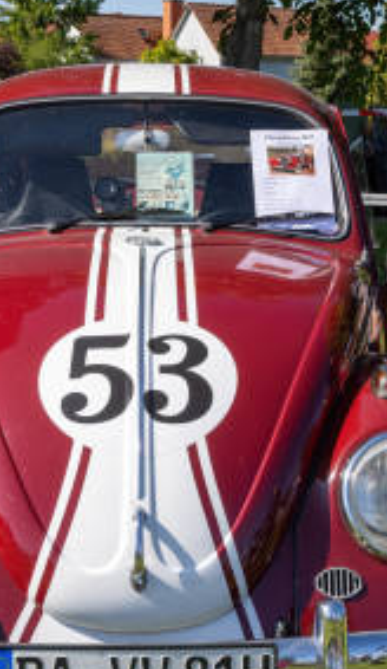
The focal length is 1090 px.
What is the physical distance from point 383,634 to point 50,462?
0.88 meters

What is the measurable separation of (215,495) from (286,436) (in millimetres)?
266

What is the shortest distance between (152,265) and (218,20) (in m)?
10.6

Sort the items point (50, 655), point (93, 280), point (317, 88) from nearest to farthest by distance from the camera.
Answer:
1. point (50, 655)
2. point (93, 280)
3. point (317, 88)

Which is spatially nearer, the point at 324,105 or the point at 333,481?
the point at 333,481

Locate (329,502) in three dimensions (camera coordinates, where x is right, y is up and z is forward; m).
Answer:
(0.33, -0.41, 2.72)

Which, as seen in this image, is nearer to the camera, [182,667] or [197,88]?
[182,667]

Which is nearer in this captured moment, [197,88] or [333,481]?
[333,481]

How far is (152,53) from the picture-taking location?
35.5 m

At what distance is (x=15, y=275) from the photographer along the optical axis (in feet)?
10.6

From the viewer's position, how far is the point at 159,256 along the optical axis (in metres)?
3.28

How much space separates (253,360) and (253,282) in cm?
37

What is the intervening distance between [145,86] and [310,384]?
1.58 meters

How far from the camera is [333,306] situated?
10.5 ft

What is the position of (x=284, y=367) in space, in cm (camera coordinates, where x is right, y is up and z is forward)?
(24, -9, 291)

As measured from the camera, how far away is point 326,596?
2.61m

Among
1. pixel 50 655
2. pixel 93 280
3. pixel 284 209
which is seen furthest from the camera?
pixel 284 209

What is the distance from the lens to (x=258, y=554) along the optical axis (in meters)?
2.61

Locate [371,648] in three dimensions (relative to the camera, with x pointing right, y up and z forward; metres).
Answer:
(0.41, -0.73, 2.58)

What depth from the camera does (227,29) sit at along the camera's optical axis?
1252cm

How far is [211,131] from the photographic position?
3893 mm

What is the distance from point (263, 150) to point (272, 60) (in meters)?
55.5

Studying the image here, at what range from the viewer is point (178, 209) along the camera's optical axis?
145 inches
